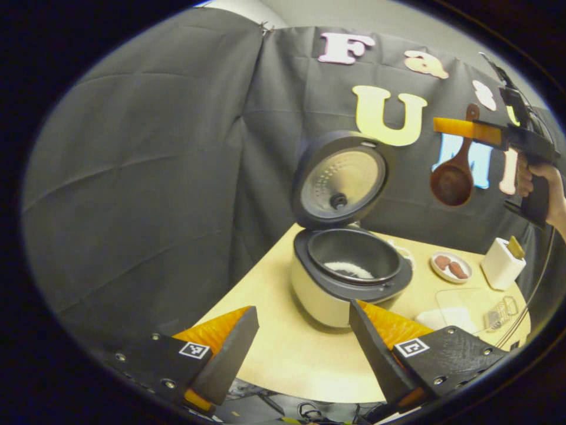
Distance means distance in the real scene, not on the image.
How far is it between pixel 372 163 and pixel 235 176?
649mm

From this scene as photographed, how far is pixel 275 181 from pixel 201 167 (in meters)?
0.365

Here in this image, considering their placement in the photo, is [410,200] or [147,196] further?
[410,200]

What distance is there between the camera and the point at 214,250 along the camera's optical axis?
0.835 m

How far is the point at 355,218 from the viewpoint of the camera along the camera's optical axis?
47.2cm

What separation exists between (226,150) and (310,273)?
70.7 centimetres

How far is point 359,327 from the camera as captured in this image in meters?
0.101

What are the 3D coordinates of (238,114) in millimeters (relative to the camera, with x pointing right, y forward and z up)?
(-223, 769, 527)

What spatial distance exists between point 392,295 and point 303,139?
77.5 centimetres

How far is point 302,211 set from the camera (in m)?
0.403

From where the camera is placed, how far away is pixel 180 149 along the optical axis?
1.959ft

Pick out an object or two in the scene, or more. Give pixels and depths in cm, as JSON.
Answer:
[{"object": "dish", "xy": [451, 267], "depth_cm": 49.4}]

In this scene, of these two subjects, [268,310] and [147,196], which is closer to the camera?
[268,310]

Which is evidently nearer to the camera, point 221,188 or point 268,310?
point 268,310

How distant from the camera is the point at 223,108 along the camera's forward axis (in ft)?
2.273

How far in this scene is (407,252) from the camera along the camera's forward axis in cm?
63.0

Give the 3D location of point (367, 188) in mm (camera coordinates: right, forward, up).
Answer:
(211, 437, 72)

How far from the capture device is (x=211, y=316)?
1.130 ft
